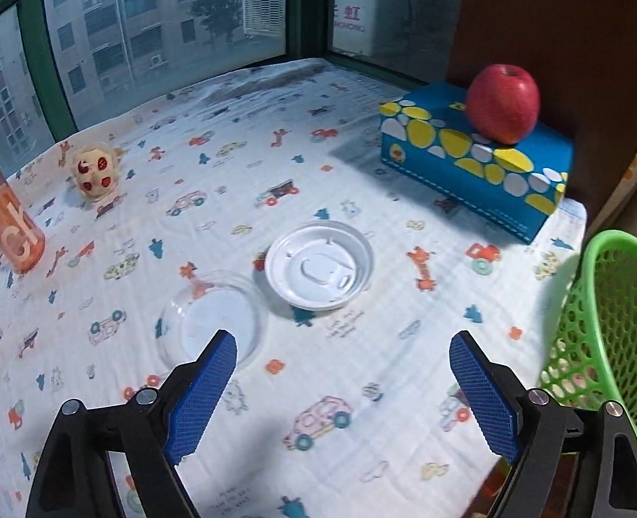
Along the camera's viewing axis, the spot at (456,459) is 16.4 cm out.
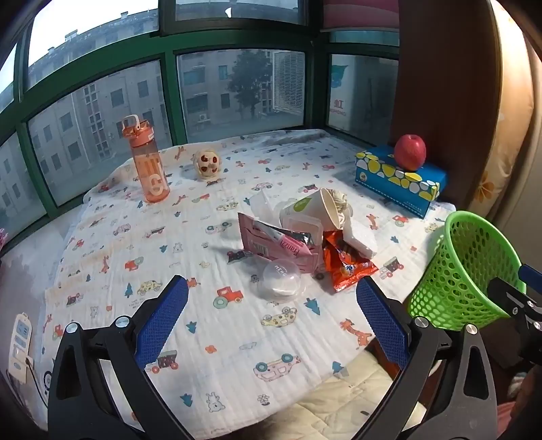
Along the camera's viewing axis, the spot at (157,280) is 30.7 cm out.
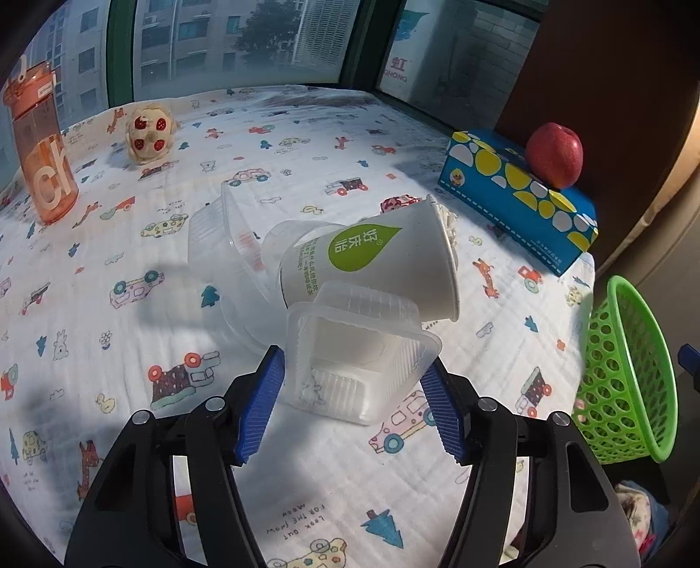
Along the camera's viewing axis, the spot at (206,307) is 17.0 cm out.
